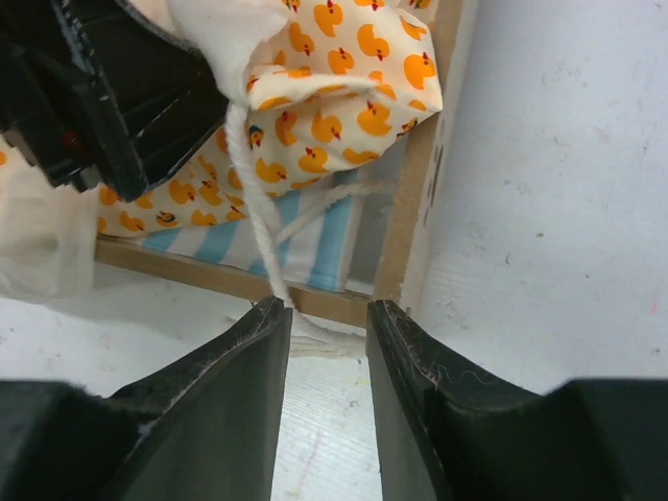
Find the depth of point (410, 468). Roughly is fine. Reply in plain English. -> Around 76 millimeters.
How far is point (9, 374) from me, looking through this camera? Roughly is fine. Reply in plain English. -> 412 millimeters.
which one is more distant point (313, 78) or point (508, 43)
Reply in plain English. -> My answer is point (508, 43).
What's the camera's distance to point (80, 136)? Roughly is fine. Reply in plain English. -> About 160 millimeters.
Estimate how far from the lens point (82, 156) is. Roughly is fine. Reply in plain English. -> Approximately 165 millimeters.
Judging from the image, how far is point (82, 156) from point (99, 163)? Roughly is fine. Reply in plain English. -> About 7 millimeters apart.
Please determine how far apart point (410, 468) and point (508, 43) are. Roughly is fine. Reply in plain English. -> The distance is about 371 millimeters.
